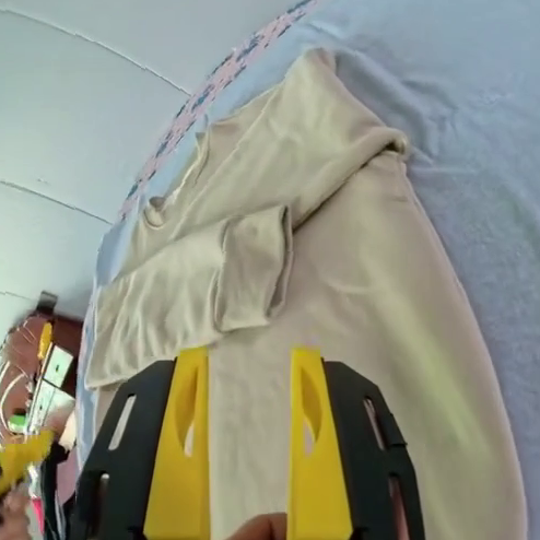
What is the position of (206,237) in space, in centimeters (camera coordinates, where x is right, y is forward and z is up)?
(-7.7, 37.2, 4.1)

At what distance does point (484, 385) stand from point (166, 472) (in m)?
0.15

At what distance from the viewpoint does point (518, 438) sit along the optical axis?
0.11 m

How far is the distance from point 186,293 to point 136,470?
0.992 feet

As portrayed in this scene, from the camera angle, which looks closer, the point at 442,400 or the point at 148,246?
the point at 442,400

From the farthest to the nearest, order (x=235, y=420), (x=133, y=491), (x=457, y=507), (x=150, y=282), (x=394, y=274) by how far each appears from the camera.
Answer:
(x=150, y=282)
(x=235, y=420)
(x=394, y=274)
(x=457, y=507)
(x=133, y=491)

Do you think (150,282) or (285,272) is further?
(150,282)

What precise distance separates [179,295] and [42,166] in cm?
90.5

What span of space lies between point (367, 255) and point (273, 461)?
6.48 inches

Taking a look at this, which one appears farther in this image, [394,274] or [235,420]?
[235,420]

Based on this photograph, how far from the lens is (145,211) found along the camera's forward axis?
59.8 centimetres

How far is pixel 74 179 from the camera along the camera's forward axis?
36.50 inches

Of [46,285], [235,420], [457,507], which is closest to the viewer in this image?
[457,507]

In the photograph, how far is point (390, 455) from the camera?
6.7cm

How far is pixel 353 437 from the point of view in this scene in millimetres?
72

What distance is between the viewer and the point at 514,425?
0.11 m

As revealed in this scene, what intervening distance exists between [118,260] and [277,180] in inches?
21.55

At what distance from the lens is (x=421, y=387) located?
14.8 centimetres

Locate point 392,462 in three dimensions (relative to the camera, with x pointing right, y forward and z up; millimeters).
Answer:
(34, 64, -48)

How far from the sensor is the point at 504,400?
0.12 meters

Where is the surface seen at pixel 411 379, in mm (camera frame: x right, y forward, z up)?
(82, 154, -58)

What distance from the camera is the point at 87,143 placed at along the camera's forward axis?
0.87 metres

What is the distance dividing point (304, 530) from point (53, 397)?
187.9 cm
